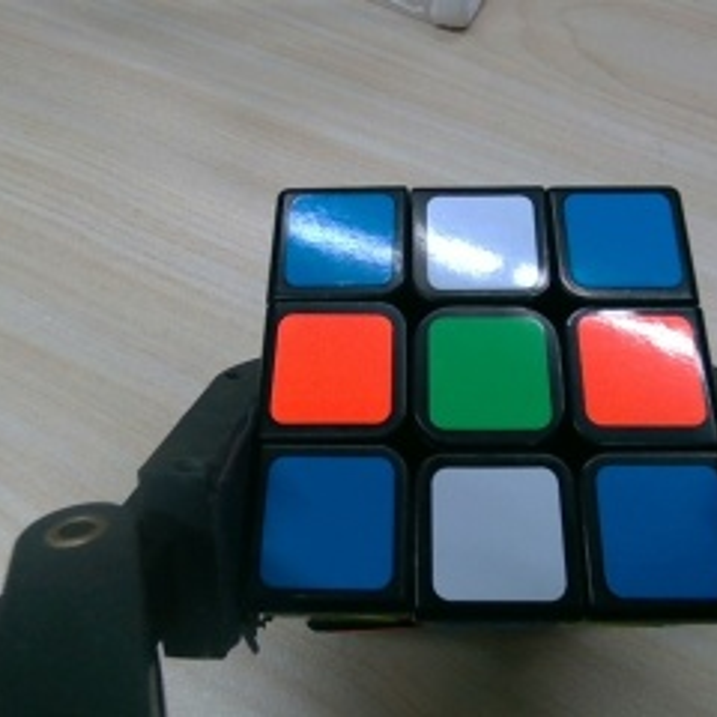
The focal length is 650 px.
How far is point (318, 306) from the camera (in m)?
0.090
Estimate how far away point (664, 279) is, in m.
0.090
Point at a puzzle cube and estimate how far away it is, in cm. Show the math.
Location: (497, 401)
Opposite edges: (261, 404), (712, 404)
Span in pixels = 712 - 261 = 451 px
Physical span ~ 5.8 cm
Depth = focal length * physical span / span in pixels = 650 * 5.8 / 451 = 8.4 cm
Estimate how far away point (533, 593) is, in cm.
7.4
